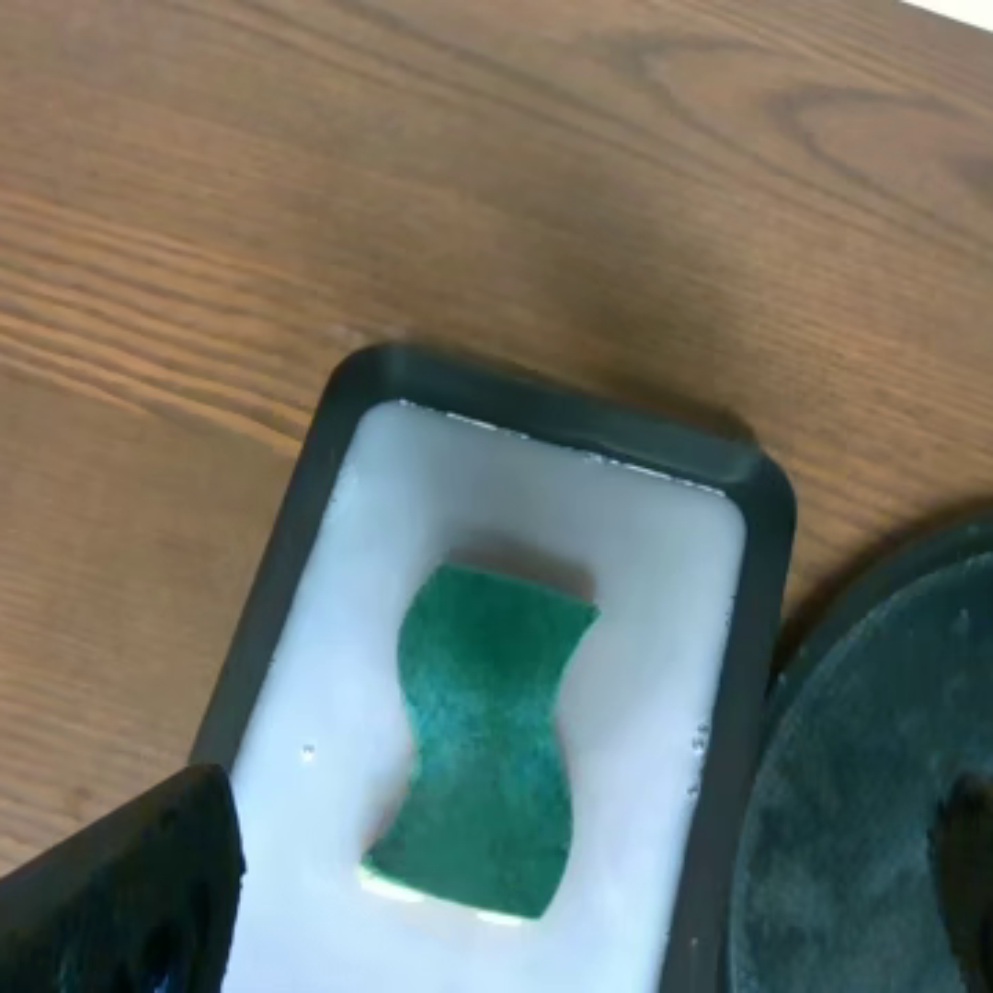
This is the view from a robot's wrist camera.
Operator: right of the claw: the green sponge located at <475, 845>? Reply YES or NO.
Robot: NO
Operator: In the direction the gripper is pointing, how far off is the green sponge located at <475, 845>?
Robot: 15.1 centimetres
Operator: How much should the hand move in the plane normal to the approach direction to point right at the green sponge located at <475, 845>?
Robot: left by 3.8 centimetres, down by 16.9 centimetres
